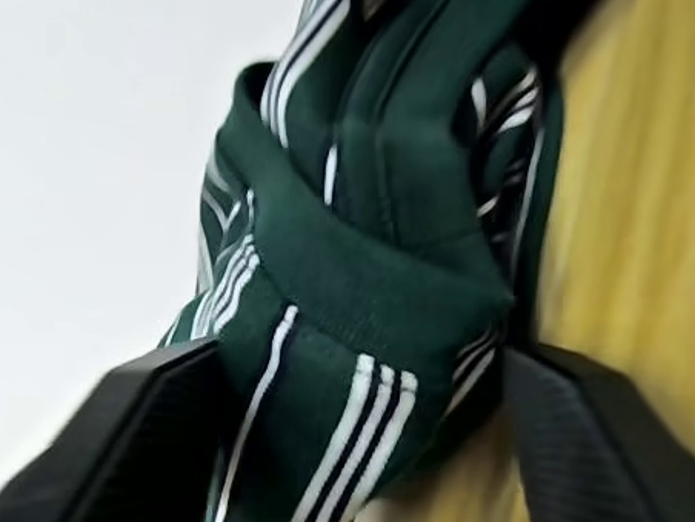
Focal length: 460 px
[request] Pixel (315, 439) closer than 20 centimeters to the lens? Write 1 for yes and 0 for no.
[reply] 1
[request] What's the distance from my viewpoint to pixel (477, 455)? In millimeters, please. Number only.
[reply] 103
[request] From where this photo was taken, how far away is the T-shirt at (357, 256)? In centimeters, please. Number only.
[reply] 9
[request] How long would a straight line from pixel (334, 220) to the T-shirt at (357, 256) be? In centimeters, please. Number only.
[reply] 1
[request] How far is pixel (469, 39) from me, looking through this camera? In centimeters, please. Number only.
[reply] 12
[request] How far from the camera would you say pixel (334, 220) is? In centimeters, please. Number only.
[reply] 10
